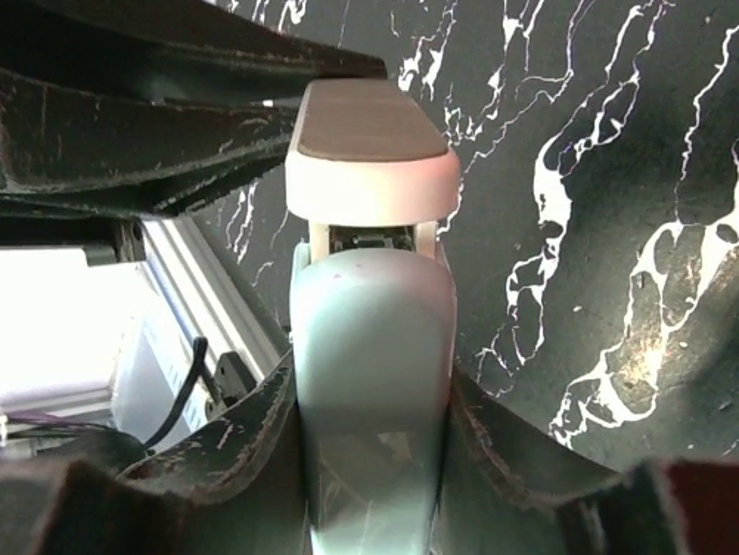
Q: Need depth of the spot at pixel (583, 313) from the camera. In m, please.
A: 0.213 m
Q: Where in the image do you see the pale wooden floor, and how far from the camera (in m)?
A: not in the image
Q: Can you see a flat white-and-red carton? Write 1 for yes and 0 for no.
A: 0
